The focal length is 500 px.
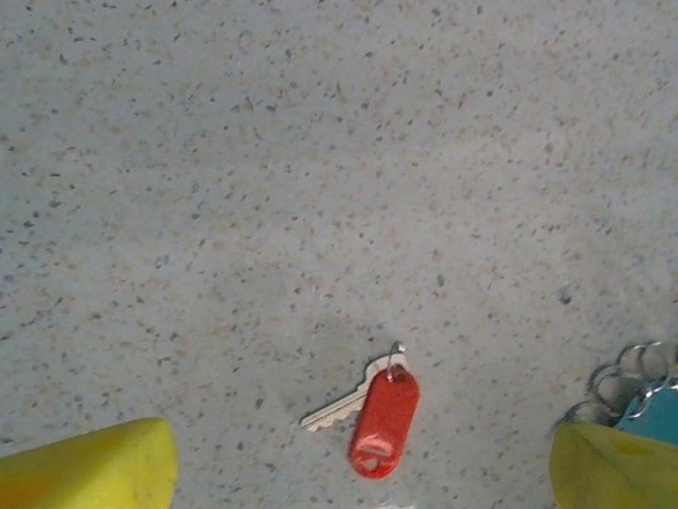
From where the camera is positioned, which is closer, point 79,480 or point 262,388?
point 79,480

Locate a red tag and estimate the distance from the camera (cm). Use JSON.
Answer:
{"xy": [385, 420], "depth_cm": 21.2}

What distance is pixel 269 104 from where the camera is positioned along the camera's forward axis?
0.215 m

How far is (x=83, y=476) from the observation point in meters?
0.070

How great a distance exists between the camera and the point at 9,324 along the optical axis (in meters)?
0.193

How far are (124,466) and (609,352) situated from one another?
23.1 cm

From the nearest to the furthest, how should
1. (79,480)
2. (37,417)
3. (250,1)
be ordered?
(79,480)
(37,417)
(250,1)

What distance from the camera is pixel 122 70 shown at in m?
0.205

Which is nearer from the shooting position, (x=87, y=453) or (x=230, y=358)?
(x=87, y=453)

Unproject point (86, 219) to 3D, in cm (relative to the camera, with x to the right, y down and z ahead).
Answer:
(-10.0, -1.4, 20.0)

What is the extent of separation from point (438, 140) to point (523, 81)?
0.178ft

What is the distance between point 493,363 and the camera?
0.226 m

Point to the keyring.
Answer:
[618, 385]

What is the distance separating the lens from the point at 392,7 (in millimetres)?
228

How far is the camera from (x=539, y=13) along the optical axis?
241mm

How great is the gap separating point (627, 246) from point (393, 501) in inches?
6.57

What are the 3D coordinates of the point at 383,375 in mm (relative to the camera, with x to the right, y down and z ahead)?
(19, 52, 214)

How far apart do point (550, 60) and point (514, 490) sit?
0.676 feet

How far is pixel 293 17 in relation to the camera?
219mm
